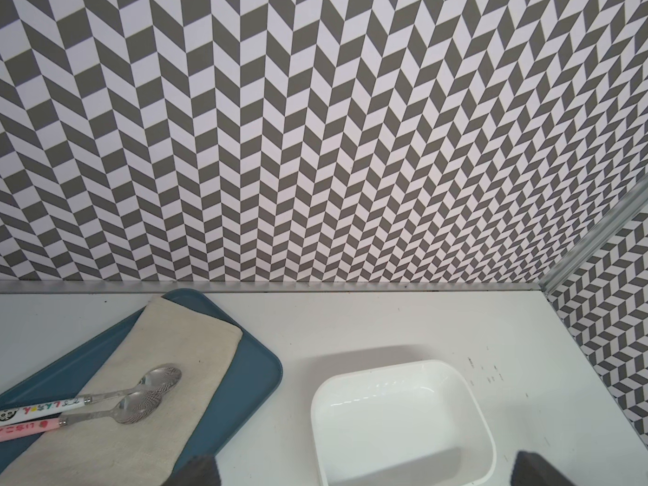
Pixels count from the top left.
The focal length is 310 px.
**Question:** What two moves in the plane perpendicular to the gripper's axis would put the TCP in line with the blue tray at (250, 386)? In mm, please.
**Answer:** 127mm to the left, then 248mm down

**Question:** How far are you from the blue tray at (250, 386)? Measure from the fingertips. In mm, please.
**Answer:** 389mm

